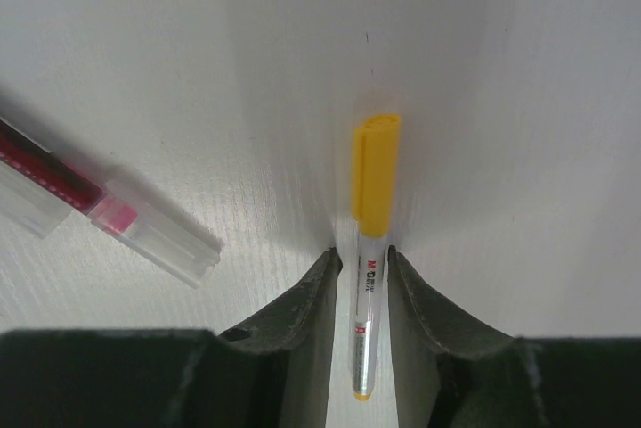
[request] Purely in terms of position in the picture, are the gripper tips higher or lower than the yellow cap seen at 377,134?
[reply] Lower.
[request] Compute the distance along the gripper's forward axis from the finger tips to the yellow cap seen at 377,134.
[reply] About 1.5 cm.
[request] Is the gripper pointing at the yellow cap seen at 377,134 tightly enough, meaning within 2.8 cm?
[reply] No.
